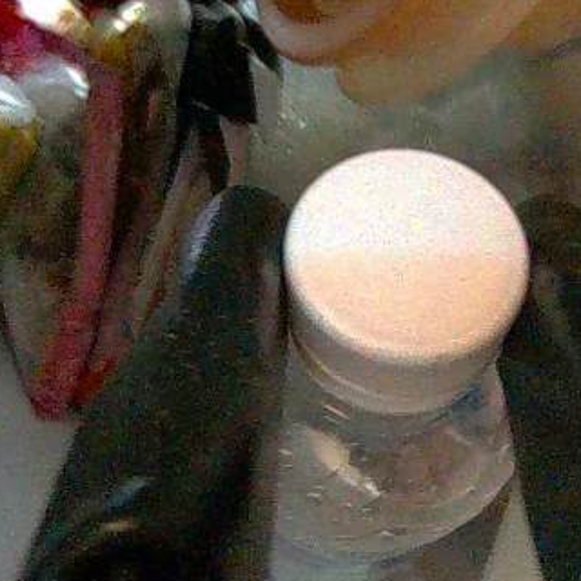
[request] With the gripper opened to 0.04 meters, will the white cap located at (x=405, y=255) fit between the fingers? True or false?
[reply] True.
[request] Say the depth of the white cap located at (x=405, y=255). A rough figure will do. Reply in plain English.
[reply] The white cap located at (x=405, y=255) sits 9 centimeters from the camera.
